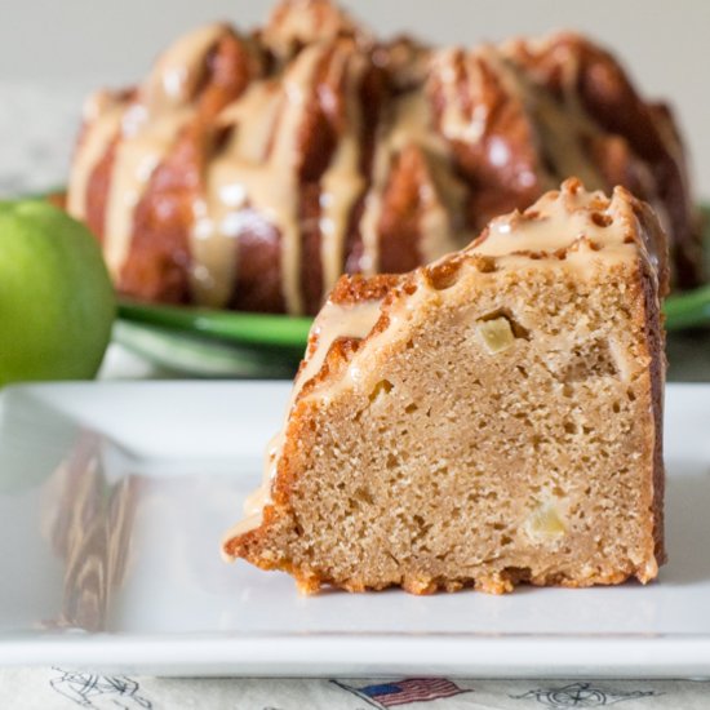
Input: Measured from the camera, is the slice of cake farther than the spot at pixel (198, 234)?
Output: No.
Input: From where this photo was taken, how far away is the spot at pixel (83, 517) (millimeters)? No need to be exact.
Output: 495
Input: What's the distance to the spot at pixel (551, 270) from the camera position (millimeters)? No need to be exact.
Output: 443
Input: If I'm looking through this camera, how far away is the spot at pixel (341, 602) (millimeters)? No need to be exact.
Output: 453
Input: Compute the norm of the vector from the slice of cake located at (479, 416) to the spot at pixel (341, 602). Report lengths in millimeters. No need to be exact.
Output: 49
